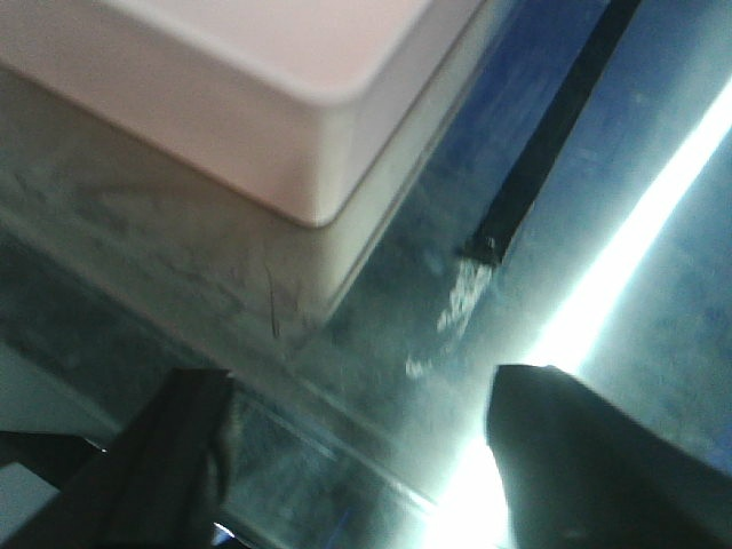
Query: What distance is the point at (x=161, y=484) from the camera at? Reply in plain English.
Result: 0.074 meters, roughly.
Query: Would you say the point at (x=288, y=70) sits under 0.5 meters away from the camera?
Result: yep
Query: What's the depth of the point at (x=663, y=141) in this frame? Reply in plain English.
Result: That's 0.287 meters.
Query: Tell me how far into the scene the point at (x=662, y=145) sits, measured from the camera. Reply in plain English.
Result: Around 0.285 meters.
Query: Depth ordering question: the point at (x=245, y=308) in front of the point at (x=517, y=189) relative to the camera?
Result: yep
Query: is the camera less than 0.3 meters away from the point at (x=265, y=304)
Result: yep
